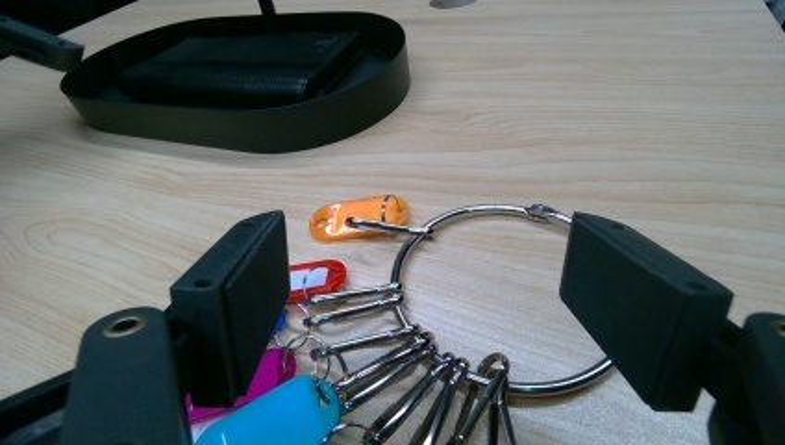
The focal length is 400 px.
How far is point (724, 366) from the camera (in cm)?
6.2
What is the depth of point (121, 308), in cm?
17.7
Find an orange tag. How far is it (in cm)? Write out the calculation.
Location: (386, 208)
Edges: (309, 226), (408, 210)
Size in the image = √((408 - 309)² + (226 - 210)²) = 100 px
True size ≈ 4.8 cm
Distance = focal length × true size / size in the image = 400 × 4.8 / 100 = 19.2 cm
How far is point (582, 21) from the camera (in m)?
0.327
